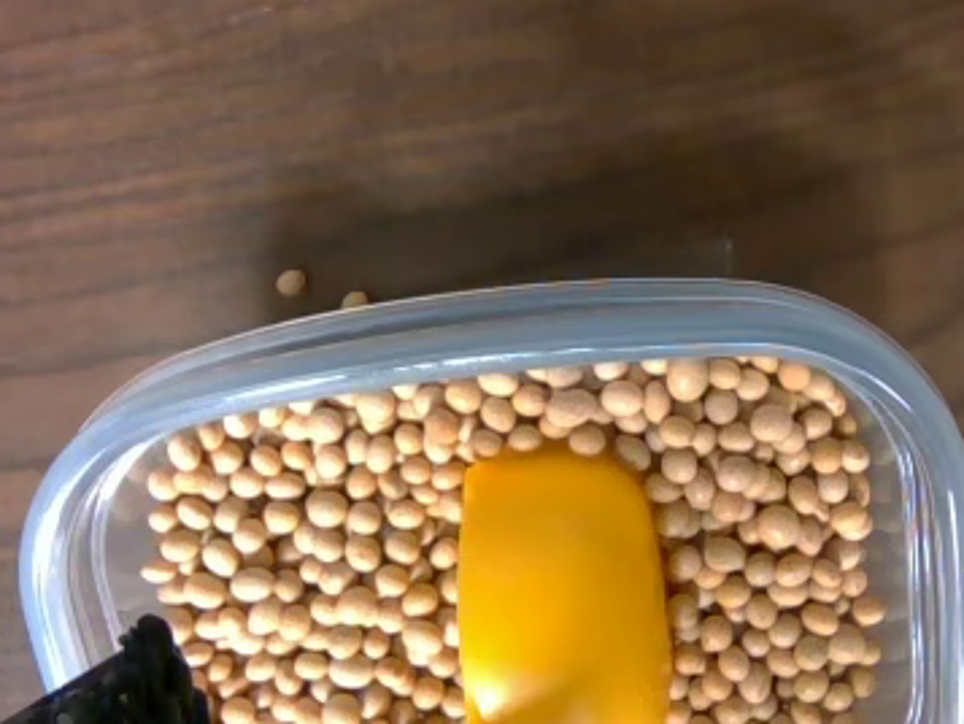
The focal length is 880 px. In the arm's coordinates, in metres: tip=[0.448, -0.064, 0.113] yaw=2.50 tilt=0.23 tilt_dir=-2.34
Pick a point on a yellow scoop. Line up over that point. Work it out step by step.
Yellow scoop: pixel (565, 636)
Where the gripper would land: (593, 483)
Offset right in the picture ≈ -0.004 m
Offset up in the picture ≈ -0.026 m
Picture right, in the arm's axes = (cos(yaw), sin(yaw)) = (cos(2.50), sin(2.50)) = (-0.801, 0.598)
Picture up, in the arm's axes = (-sin(yaw), cos(yaw)) = (-0.598, -0.801)
Move = offset right × picture right + offset up × picture up = -0.004 × (-0.801, 0.598) + (-0.026) × (-0.598, -0.801) = (0.019, 0.018) m
Target = tip + move = (0.448, -0.064) + (0.019, 0.018) = (0.467, -0.046) m
Distance to move = √(0.019² + 0.018²) = 0.026 m
Already lined up (within 0.02 m)? 0.026 ≥ 0.02, so no
